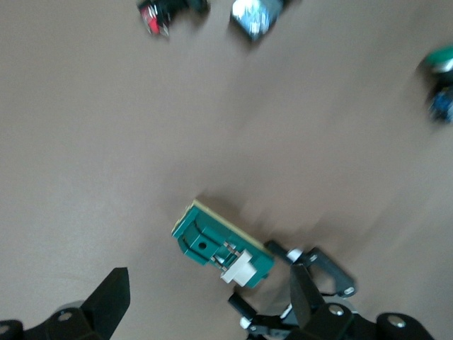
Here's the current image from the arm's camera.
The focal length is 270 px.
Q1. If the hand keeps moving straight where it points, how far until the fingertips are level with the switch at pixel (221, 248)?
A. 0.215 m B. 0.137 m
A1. B. 0.137 m

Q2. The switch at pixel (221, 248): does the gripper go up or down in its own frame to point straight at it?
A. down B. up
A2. A. down

